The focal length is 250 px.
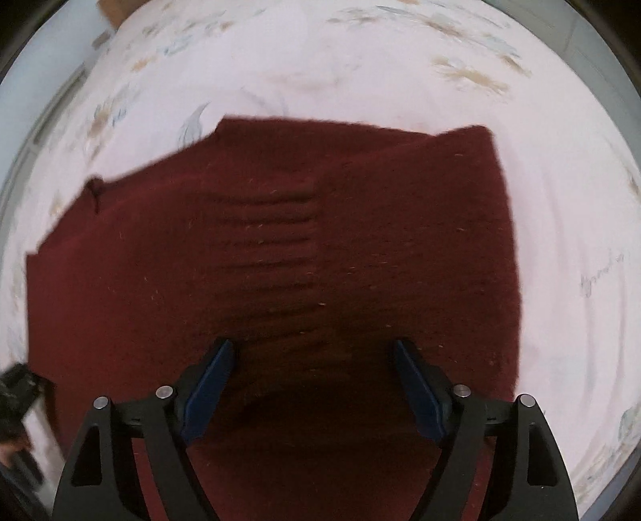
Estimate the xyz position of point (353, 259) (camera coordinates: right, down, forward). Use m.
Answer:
(0.017, -0.006, 0.112)

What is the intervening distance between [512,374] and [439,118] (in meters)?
0.18

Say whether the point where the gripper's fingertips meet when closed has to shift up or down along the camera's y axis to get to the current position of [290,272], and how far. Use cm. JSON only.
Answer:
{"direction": "up", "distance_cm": 3.7}

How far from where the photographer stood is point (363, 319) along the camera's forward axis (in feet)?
0.35

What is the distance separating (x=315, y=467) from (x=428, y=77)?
0.970 ft

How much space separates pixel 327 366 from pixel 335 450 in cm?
4.6

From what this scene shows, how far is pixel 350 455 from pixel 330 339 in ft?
0.20

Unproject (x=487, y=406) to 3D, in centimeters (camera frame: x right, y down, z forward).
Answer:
(5.9, 4.6, 6.1)

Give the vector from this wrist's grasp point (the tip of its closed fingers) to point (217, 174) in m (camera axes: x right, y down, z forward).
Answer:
(-0.062, -0.097, 0.005)

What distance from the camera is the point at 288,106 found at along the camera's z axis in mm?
160

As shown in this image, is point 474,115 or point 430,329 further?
point 474,115

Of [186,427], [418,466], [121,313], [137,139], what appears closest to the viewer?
[186,427]

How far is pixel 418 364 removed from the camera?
0.280ft

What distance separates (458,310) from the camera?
10.1 centimetres

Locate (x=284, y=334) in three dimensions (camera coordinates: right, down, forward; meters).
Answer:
(-0.015, 0.029, 0.112)

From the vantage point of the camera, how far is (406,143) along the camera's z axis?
0.408 ft

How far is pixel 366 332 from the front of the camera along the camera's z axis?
0.355 ft

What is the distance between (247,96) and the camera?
170 mm

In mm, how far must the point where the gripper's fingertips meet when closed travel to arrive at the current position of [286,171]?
96

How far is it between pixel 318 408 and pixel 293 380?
0.061 ft

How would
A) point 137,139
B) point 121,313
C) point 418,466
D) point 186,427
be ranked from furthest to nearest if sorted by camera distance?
point 137,139, point 121,313, point 418,466, point 186,427

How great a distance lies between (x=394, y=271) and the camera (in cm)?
10.8

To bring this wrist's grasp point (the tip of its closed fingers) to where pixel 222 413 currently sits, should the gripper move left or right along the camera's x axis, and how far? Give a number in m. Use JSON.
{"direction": "left", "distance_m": 0.050}

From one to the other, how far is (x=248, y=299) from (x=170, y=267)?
5.3 cm

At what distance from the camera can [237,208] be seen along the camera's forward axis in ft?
0.40

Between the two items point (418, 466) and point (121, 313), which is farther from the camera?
point (121, 313)

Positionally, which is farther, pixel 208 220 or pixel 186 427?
pixel 208 220
